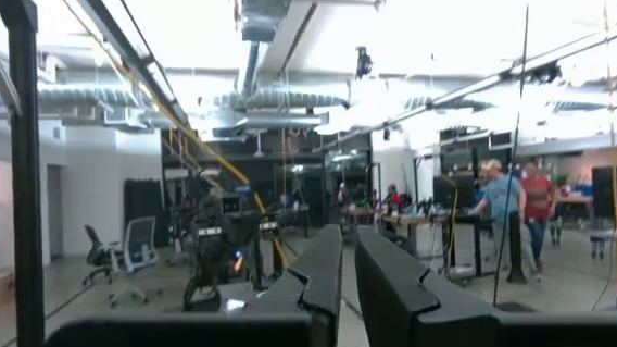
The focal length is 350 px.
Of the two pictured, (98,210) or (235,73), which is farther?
(98,210)

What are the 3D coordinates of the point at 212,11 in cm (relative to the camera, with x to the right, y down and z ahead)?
(-87.2, -147.3, 324.9)

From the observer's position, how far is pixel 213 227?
27.47 inches

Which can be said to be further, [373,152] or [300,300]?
[373,152]

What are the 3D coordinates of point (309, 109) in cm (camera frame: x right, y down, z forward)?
(1.4, -103.0, 570.9)

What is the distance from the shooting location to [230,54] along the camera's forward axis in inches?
167.09

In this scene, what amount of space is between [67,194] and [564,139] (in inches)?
302.27

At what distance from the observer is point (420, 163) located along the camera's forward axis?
5.60m

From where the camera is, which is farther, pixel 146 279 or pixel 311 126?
pixel 311 126

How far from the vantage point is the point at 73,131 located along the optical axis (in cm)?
556.4

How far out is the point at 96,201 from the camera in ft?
18.06

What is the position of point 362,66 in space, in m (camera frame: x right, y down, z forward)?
(0.700, -1.379, 4.576)

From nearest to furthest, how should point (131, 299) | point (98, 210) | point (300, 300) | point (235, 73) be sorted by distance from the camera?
point (300, 300) → point (131, 299) → point (235, 73) → point (98, 210)

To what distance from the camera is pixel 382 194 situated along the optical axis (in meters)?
5.83

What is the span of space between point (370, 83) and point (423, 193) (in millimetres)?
1912

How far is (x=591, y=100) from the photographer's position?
4.86 meters

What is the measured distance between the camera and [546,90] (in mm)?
4938

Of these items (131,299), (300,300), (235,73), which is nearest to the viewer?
(300,300)

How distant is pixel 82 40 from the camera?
3.80m

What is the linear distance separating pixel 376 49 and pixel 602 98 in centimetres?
341.8

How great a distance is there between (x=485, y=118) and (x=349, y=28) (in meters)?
2.78

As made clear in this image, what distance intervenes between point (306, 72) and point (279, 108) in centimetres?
68.9

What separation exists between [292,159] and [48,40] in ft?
11.30
